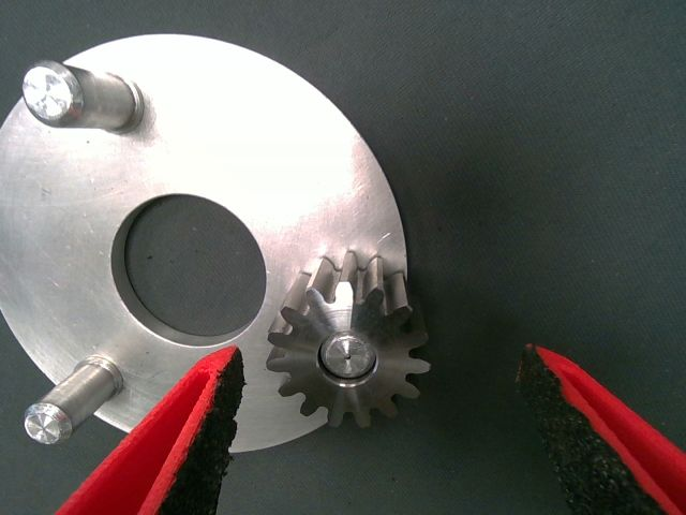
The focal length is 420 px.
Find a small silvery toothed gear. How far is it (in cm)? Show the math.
Position in the image: (346, 329)
Edge pixels: (275, 371), (418, 313)
Apparent size = √((418 - 275)² + (371 - 313)²) = 154 px
Real size ≈ 3.9 cm
Depth = focal length × real size / apparent size = 420 × 3.9 / 154 = 10.6 cm
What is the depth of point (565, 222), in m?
0.122
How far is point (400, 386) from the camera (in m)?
0.105
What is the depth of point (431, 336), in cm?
13.5
